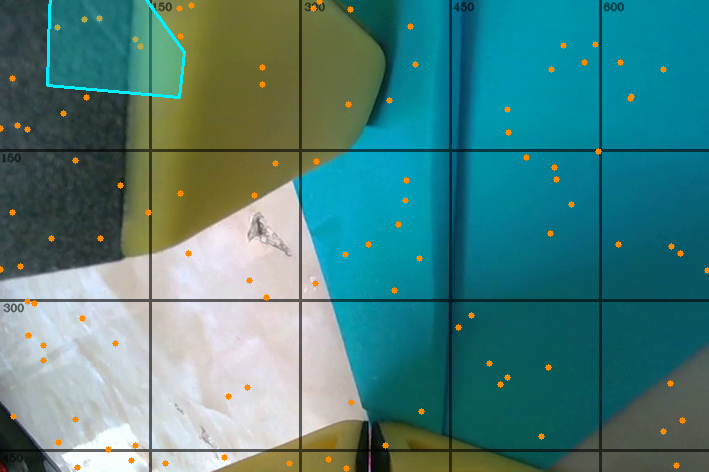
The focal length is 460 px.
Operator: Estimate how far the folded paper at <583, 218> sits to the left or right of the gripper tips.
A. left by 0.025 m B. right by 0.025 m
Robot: B
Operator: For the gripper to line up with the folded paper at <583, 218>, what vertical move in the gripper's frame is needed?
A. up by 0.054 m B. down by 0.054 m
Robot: A
